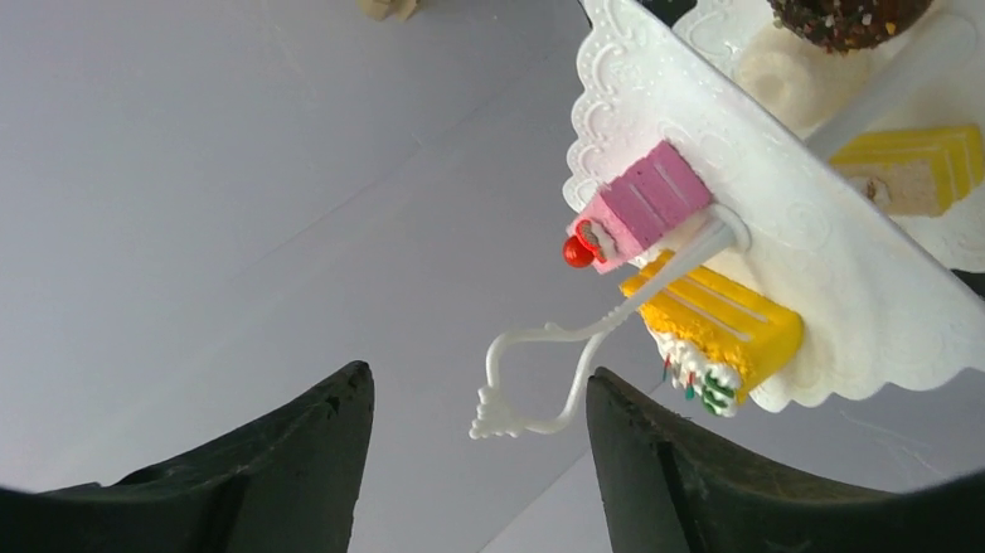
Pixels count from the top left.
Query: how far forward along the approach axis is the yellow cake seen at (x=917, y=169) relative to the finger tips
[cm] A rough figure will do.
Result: About 11 cm, forward only.
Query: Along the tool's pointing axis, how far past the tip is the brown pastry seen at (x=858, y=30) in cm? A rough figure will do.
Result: I'd say 13 cm.
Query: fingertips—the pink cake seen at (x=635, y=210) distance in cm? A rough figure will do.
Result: Distance is 9 cm.
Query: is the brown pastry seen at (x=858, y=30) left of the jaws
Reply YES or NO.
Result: NO
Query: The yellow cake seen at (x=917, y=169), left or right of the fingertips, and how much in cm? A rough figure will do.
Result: My estimate is 18 cm right.
